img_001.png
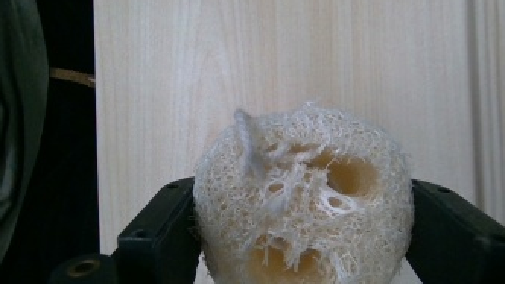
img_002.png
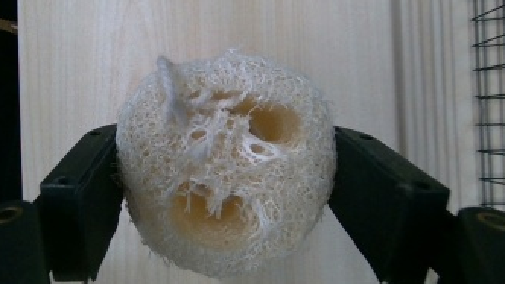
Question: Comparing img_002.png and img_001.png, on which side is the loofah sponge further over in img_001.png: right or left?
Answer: right

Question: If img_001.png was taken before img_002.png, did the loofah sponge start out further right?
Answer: yes

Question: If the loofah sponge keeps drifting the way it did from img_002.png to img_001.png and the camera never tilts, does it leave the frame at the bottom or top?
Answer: bottom

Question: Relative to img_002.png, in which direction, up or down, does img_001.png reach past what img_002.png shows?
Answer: up

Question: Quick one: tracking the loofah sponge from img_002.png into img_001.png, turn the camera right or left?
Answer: right

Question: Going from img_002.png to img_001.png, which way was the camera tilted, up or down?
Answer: up

